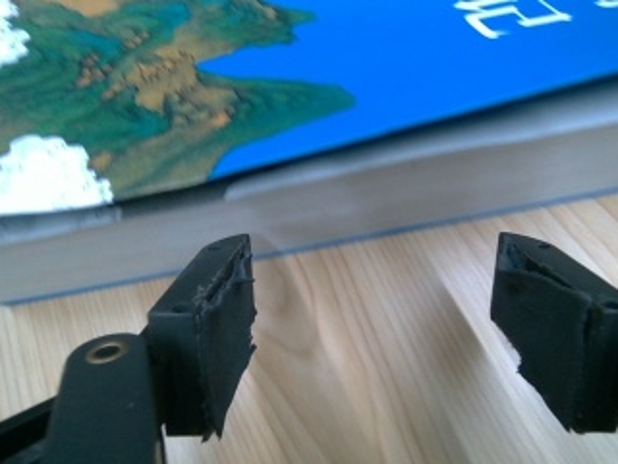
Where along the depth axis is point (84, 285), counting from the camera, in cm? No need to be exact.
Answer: About 12 centimetres.
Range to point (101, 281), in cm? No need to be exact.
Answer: About 12 centimetres.
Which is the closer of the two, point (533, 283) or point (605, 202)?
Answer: Point (533, 283).
